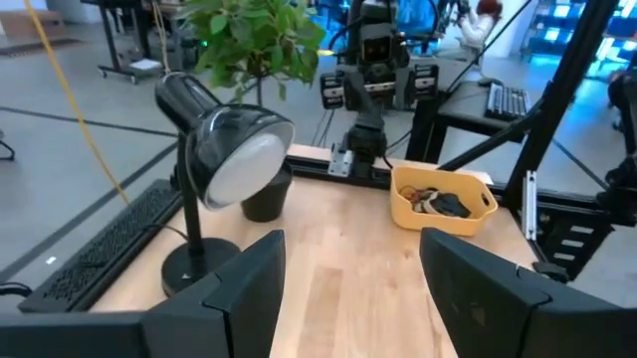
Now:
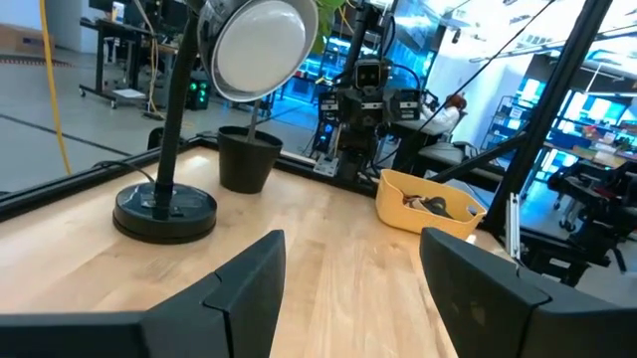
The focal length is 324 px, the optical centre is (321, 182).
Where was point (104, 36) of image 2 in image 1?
[105, 7]
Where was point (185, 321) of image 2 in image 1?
on the gripper
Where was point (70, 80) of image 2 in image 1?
[88, 60]
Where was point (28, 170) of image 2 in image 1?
[81, 167]
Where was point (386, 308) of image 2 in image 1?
[395, 337]
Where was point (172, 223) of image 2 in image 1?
hidden
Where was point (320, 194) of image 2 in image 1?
[337, 201]
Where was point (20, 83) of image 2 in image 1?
[46, 74]
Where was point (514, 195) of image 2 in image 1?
[530, 173]
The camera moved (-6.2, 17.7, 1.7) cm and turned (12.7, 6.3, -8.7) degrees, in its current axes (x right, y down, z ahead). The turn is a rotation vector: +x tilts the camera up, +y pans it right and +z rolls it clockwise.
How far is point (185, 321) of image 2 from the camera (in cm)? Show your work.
In image 1: it moves with the camera, so can't triangulate
Estimated depth ≈ 4.5 cm
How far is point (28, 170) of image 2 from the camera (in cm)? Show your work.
In image 1: (81, 167)
Lens distortion: small
Without the rotation = (81, 167) rotated by (-12.7, -6.3, 8.7) degrees = (20, 198)
Disparity in y = 198 − 170 = 28 px
Pixels from centre = 198 − 182 = 16 px
Depth = (focal length × move down − pixels from centre × move ahead) ÷ disparity = (324 × 17.7 − 16 × 1.7) ÷ 28 = (5734.8 − 27.2) ÷ 28 = 5707.6 ÷ 28 = 203.8 cm
